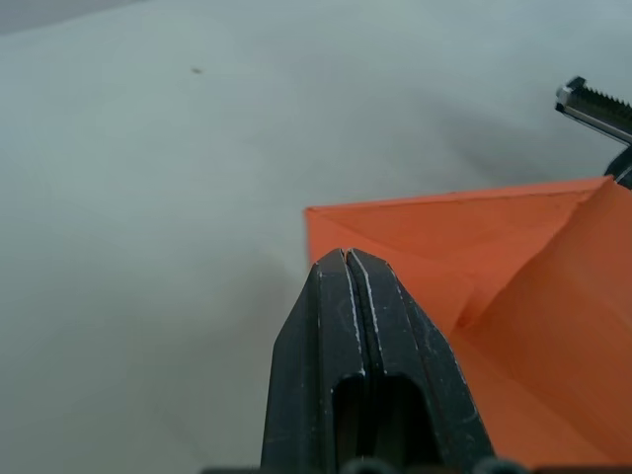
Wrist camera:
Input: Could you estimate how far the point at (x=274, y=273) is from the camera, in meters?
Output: 0.137 m
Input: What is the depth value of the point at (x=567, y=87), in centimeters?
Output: 17.4 cm
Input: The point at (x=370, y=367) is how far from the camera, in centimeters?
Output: 6.0 cm
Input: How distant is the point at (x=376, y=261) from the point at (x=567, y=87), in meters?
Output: 0.155 m
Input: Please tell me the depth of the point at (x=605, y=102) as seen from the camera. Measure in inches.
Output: 6.5 in
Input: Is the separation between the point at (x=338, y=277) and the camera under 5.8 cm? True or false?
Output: False
